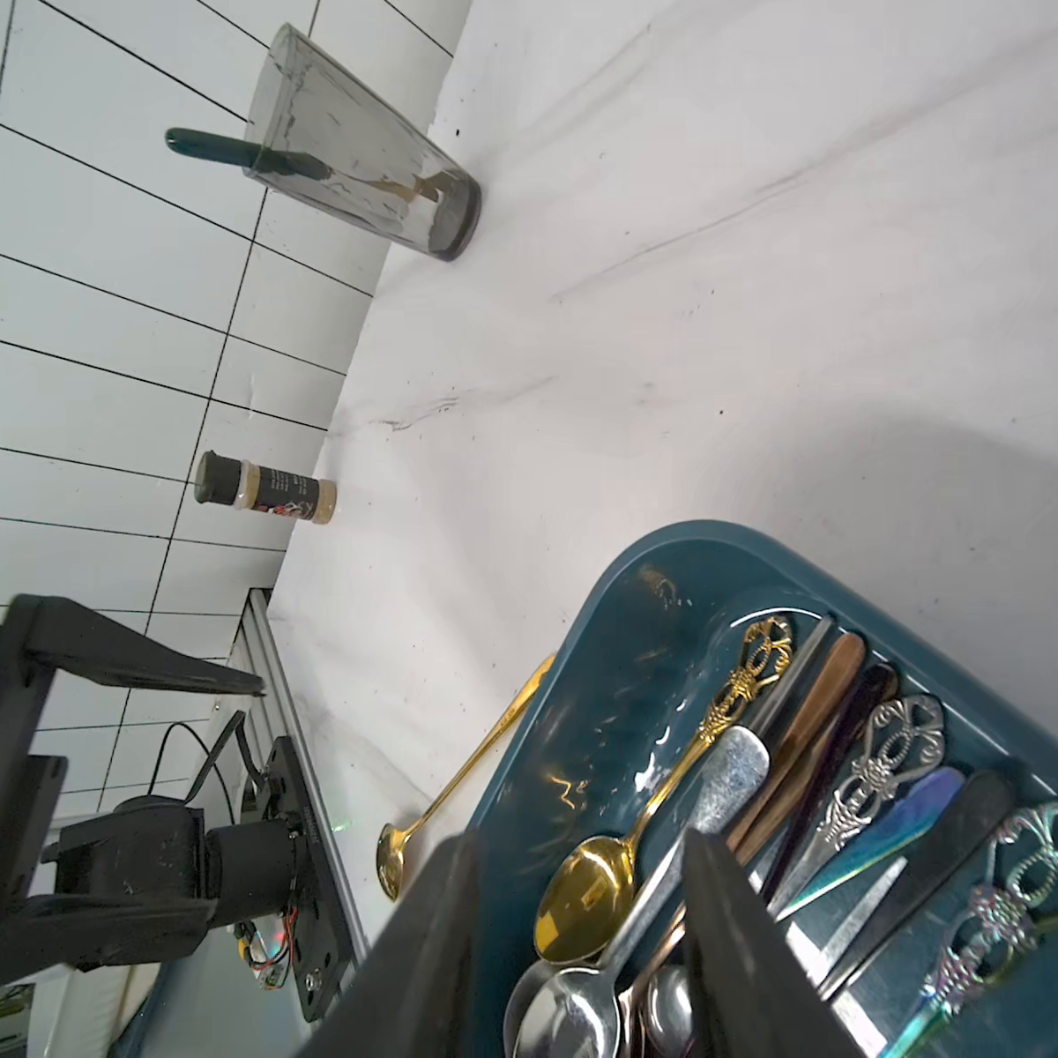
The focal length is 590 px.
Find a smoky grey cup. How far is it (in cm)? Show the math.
Location: (361, 147)
Endpoints: (315, 207), (395, 110)
Span in pixels = sqrt((395 - 315)^2 + (207 - 110)^2) = 126 px
Real span ≈ 7.7 cm
Depth = focal length * real span / span in pixels = 590 * 7.7 / 126 = 36.1 cm
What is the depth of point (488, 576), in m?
0.353
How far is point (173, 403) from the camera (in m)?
0.547
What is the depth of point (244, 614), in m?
0.666
